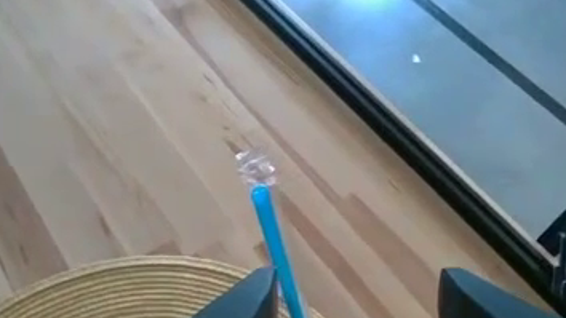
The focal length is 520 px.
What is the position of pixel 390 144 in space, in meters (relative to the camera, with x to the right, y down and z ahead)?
(0.115, -0.014, 0.542)

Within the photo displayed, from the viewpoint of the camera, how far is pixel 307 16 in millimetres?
2121

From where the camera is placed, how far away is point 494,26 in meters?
2.220

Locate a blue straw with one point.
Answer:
(294,294)

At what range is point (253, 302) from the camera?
3.35 inches

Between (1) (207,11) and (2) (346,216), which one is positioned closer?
(2) (346,216)

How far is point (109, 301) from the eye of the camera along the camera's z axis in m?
0.413

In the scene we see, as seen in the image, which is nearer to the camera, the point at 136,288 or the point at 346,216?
the point at 136,288

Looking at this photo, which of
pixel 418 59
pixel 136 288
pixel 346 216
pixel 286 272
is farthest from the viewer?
pixel 418 59

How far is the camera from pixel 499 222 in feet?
1.569

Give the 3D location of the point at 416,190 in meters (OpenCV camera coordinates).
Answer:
(0.134, 0.032, 0.510)

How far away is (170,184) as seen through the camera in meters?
0.491

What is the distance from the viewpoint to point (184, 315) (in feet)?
1.348

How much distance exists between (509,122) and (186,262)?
1.701 m

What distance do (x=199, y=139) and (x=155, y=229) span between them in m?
0.109

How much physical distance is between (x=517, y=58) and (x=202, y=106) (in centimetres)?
189.5

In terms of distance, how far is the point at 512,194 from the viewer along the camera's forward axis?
1.649 m

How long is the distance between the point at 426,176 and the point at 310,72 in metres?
0.183
